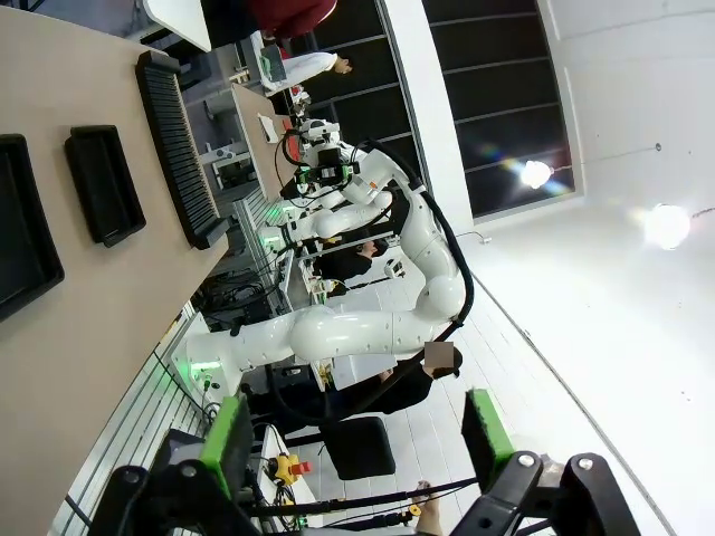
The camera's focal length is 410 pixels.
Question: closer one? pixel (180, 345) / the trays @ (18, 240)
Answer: The trays @ (18, 240).

